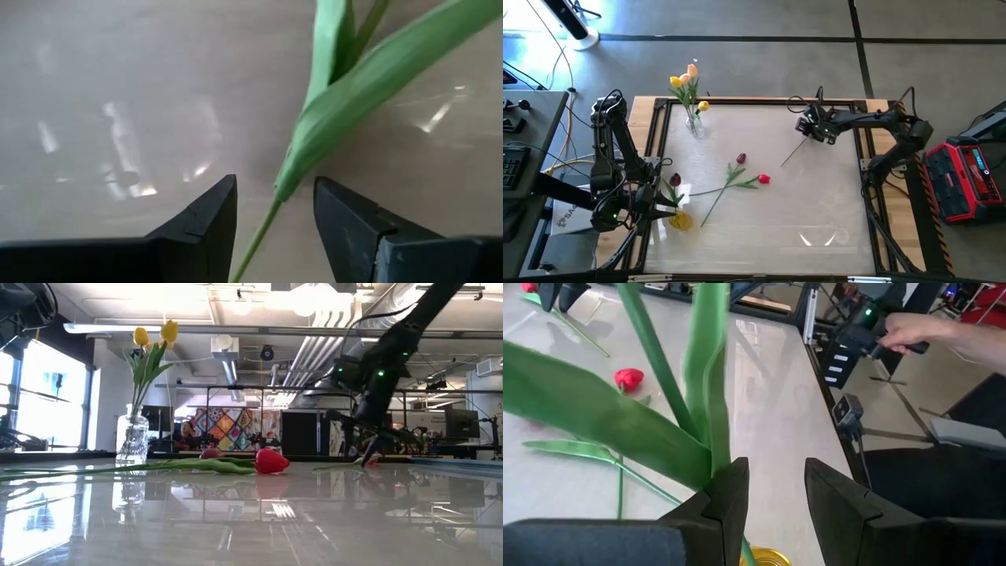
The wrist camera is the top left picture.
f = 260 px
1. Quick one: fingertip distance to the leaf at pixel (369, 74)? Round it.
Around 6 centimeters
